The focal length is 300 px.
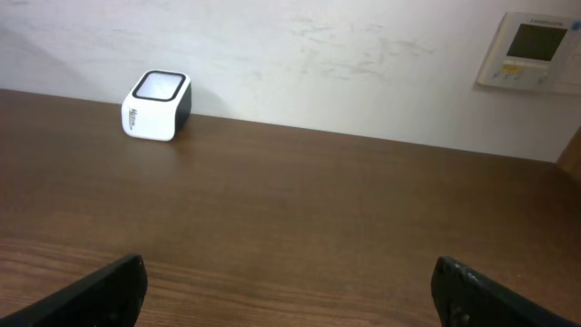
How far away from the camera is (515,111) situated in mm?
574

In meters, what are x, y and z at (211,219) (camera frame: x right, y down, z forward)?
(-0.092, 0.069, 0.355)

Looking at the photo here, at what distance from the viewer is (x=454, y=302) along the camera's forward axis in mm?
83

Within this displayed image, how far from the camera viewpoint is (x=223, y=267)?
29.7 centimetres

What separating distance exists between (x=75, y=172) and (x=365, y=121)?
50.7cm

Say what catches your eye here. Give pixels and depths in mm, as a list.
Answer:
- wall panel (536, 49): 511 mm
- scanner (156, 105): 484 mm

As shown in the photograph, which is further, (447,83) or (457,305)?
(447,83)

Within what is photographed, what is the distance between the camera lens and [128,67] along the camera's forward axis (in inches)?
23.19

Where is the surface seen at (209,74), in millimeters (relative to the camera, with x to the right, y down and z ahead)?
(-157, -175, 588)

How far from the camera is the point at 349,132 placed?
24.60 inches

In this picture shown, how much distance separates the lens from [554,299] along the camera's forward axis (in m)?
0.311

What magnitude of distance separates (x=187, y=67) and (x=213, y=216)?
0.356 metres

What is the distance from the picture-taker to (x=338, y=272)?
307 millimetres

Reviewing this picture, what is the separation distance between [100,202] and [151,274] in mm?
140

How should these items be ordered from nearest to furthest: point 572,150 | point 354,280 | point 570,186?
point 354,280, point 570,186, point 572,150

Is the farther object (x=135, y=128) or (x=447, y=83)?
(x=447, y=83)

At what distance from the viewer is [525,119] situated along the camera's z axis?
0.581m

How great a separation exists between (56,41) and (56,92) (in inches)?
4.29
